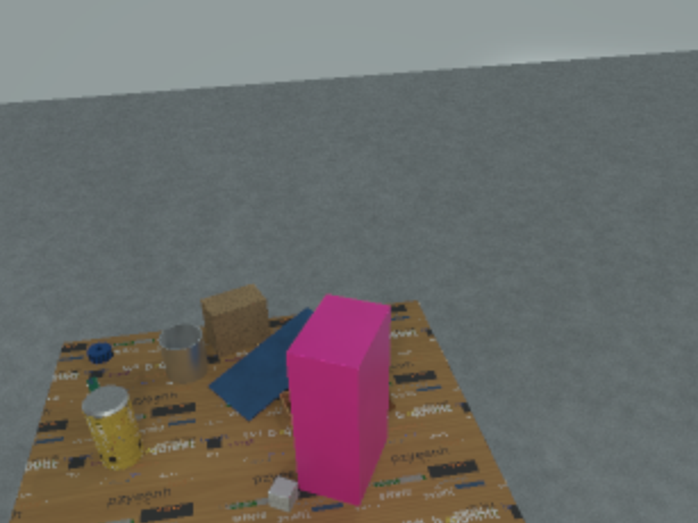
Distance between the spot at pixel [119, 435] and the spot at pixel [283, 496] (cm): 26.0 centimeters
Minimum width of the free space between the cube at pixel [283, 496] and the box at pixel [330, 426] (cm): 1.1 centimeters
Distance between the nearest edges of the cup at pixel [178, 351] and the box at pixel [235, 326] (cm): 2.4 centimeters
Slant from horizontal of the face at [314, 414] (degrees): 90 deg
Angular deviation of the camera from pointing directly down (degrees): 59 deg
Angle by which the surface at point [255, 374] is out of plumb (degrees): 78 deg
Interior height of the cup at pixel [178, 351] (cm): 6.9 centimeters
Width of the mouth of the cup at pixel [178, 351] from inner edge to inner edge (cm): 7.2 centimeters
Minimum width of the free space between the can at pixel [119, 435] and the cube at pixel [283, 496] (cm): 22.7 centimeters
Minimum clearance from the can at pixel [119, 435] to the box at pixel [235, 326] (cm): 23.0 centimeters
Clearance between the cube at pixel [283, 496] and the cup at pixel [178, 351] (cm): 29.6 centimeters
